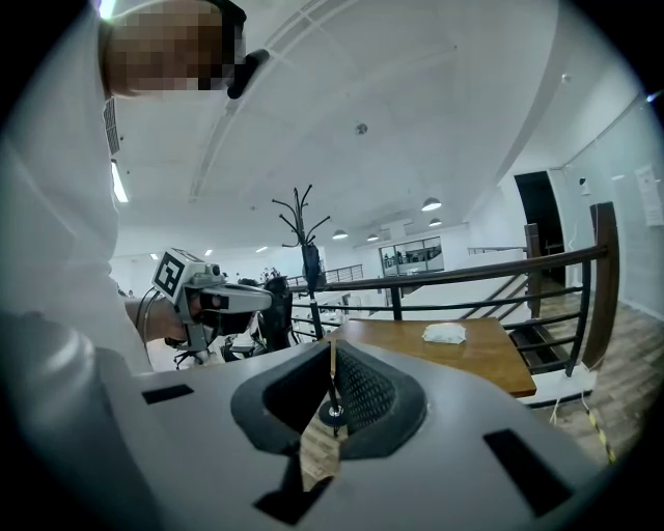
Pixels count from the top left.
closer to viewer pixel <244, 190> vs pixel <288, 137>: Pixel <288, 137>.
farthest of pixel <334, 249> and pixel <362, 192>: Pixel <334, 249>.
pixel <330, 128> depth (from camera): 232 cm.
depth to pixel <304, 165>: 324 cm.
